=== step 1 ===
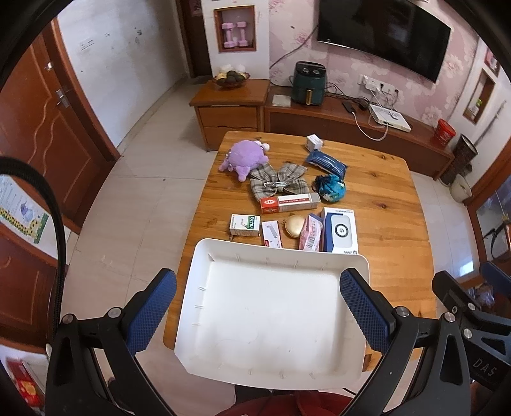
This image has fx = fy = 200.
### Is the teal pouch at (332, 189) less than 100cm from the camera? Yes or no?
Yes.

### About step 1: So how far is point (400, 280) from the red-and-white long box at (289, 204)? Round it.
33cm.

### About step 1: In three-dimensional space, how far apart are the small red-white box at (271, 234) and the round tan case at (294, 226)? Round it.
5cm.

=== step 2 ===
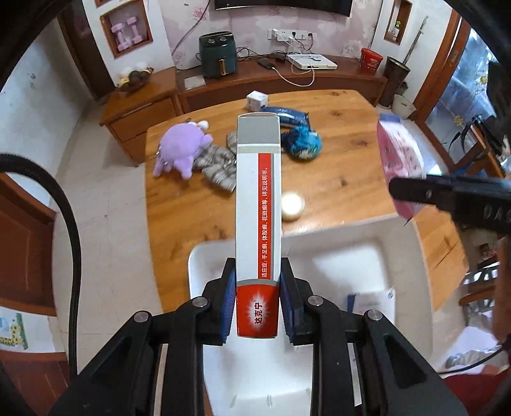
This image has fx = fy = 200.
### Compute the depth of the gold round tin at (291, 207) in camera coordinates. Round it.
29cm.

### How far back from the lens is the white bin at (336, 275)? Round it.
26cm.

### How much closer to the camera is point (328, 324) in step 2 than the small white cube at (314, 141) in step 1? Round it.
47cm.

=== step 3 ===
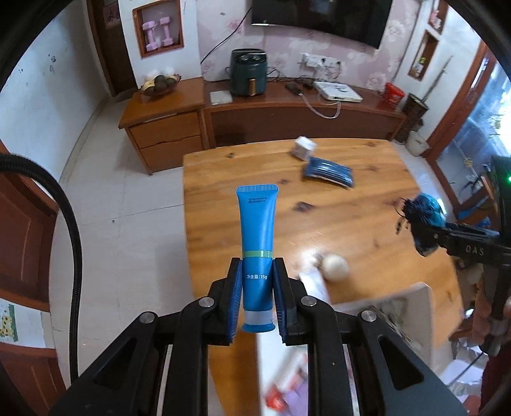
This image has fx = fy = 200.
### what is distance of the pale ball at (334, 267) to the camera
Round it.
33cm.

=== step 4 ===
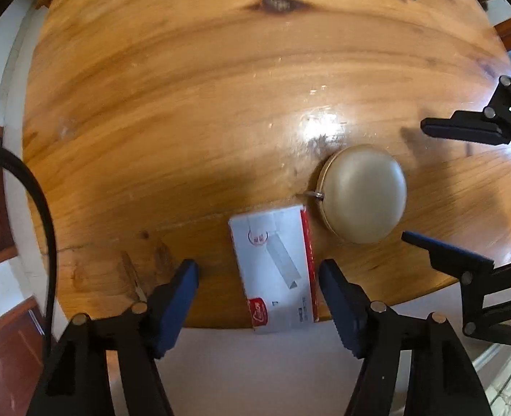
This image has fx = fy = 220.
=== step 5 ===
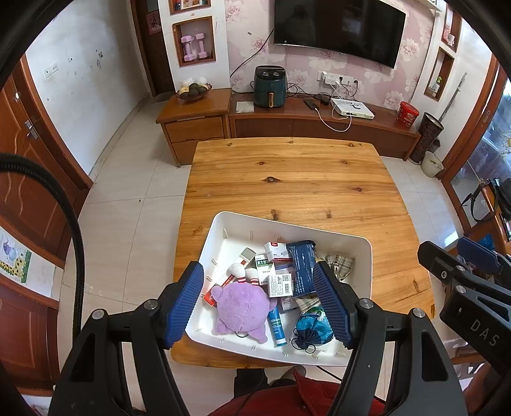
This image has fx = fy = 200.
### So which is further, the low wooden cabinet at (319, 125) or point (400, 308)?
The low wooden cabinet at (319, 125).

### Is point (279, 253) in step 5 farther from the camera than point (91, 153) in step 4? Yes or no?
Yes.

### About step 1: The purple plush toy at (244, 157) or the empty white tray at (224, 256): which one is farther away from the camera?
The purple plush toy.

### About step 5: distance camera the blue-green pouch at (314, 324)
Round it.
27cm.

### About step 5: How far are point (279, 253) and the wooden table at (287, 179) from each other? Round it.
25cm.

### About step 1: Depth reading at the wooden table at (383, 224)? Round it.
42cm.

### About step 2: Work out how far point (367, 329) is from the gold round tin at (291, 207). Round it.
24cm.

